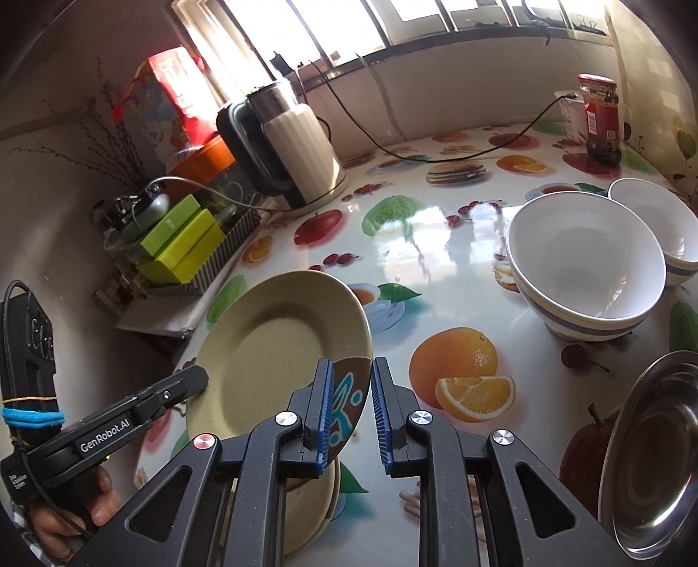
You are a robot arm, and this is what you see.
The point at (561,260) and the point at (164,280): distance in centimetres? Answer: 64.9
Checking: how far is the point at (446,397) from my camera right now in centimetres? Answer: 16.3
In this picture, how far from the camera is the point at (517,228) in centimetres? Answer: 14.1
